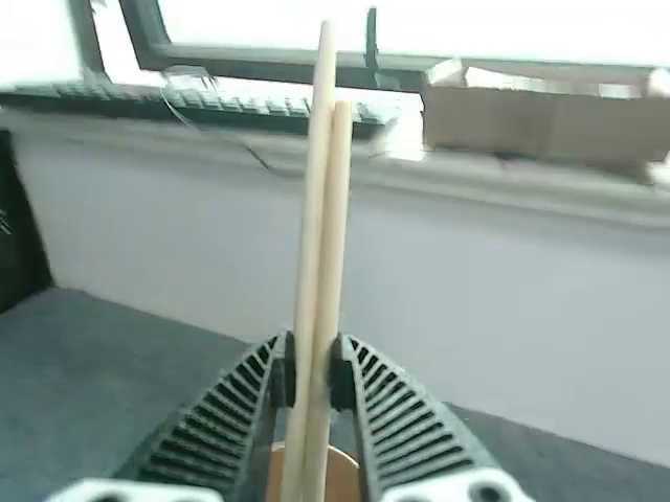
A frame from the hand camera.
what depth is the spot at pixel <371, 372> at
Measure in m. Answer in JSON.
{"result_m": 0.109}
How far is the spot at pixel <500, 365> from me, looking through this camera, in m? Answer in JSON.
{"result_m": 0.482}
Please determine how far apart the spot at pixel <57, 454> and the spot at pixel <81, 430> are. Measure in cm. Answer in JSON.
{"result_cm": 3.1}
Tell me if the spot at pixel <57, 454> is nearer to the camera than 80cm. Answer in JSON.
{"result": true}
